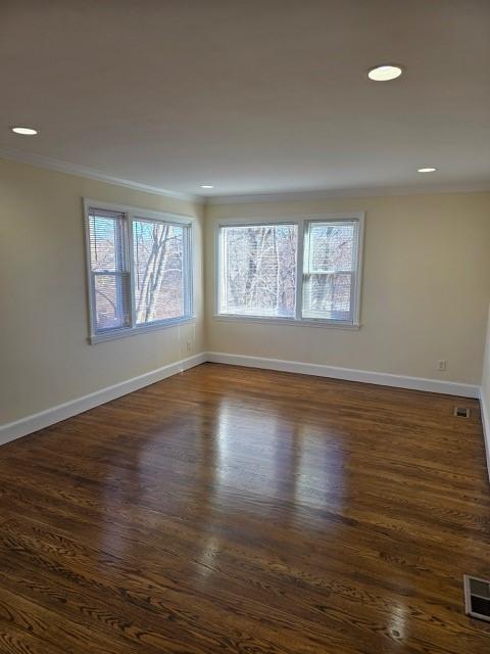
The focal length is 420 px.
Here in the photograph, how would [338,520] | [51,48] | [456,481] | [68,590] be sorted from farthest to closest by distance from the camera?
1. [456,481]
2. [338,520]
3. [68,590]
4. [51,48]

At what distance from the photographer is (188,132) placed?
9.14 ft

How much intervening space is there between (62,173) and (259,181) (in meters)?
2.00

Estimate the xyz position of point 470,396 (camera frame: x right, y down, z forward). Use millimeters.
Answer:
(2610, 811, 4844)

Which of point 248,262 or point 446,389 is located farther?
point 248,262

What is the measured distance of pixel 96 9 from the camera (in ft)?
4.63

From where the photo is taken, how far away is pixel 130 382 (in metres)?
4.93

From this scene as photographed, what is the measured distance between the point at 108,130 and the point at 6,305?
1.70m

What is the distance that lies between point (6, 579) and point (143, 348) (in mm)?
3212

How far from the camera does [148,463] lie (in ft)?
10.6

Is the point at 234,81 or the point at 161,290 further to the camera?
the point at 161,290

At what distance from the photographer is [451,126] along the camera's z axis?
2.61 metres

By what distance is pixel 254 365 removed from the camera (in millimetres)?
6137

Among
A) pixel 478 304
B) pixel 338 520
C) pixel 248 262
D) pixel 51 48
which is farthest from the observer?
pixel 248 262

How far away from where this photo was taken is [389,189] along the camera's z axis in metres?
4.93

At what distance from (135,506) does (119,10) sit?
2555mm

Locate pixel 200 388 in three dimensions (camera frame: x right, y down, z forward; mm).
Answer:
(-547, 761, 5145)

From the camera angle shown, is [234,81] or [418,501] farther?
[418,501]

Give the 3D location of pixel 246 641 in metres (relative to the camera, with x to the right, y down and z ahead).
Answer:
(0.01, 1.30, 1.73)

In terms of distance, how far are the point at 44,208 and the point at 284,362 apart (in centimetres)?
356

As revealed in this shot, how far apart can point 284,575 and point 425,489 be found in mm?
1328

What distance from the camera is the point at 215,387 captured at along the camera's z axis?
204 inches

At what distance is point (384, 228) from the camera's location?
505 centimetres
